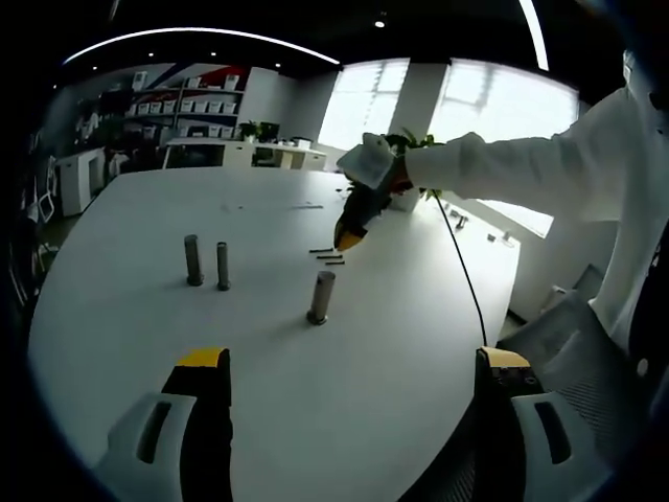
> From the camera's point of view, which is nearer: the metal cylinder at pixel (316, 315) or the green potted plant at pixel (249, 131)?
metal cylinder
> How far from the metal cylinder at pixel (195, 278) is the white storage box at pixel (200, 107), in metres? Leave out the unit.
5.230
